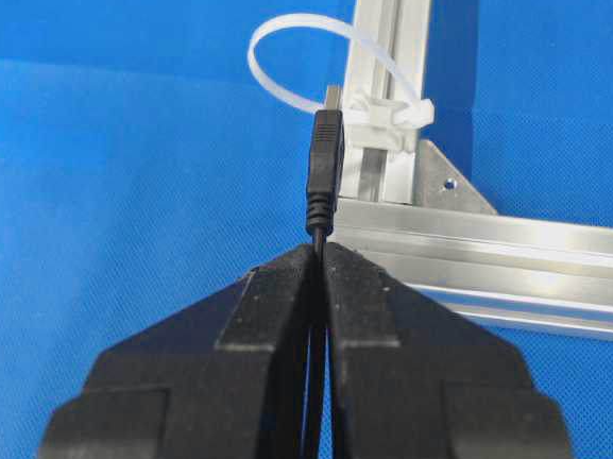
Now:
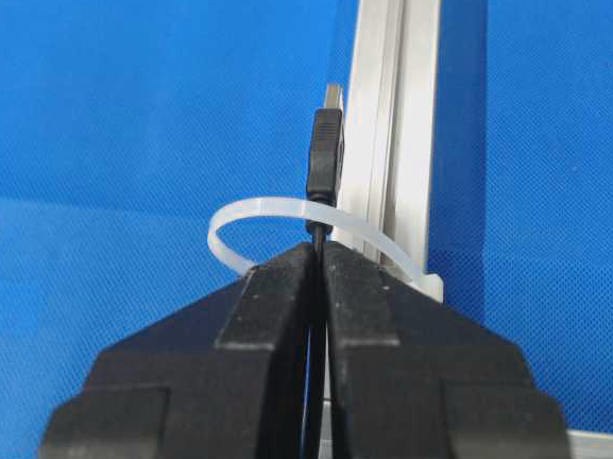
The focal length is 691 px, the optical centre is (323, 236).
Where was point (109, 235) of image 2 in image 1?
[163, 93]
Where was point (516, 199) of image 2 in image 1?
[505, 67]
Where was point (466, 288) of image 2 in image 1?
[459, 135]
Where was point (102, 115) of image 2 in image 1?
[155, 0]
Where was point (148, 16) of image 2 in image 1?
out of view
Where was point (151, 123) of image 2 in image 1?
[196, 7]
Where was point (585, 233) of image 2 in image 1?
[562, 94]
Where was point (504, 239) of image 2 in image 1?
[492, 98]
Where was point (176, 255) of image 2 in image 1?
[218, 108]
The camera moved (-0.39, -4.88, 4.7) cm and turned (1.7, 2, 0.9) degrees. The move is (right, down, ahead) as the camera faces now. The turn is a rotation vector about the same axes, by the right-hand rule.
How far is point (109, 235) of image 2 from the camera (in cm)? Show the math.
Match in image 1: (163, 93)
Lens distortion: small
With the camera's turn undone = (163, 93) rotated by (-1.7, -2, -0.9) degrees = (136, 116)
Shift in y = 116 - 235 = -119 px
Pixels from centre = 116 - 236 = -120 px
Depth = (focal length * move down - pixels from centre * move ahead) / shift = (691 * (-4.88) - (-120) * 4.7) / (-119) = (-3372.08 - (-564)) / (-119) = -2808.08 / (-119) = 23.6 cm
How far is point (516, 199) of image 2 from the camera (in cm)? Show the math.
Match in image 1: (505, 67)
Lens distortion: small
With the camera's turn undone = (505, 67) rotated by (-1.7, -2, -0.9) degrees = (476, 87)
Shift in y = 87 - 199 = -112 px
Pixels from centre = 87 - 236 = -149 px
Depth = (focal length * move down - pixels from centre * move ahead) / shift = (691 * (-4.88) - (-149) * 4.7) / (-112) = (-3372.08 - (-700.3)) / (-112) = -2671.78 / (-112) = 23.9 cm
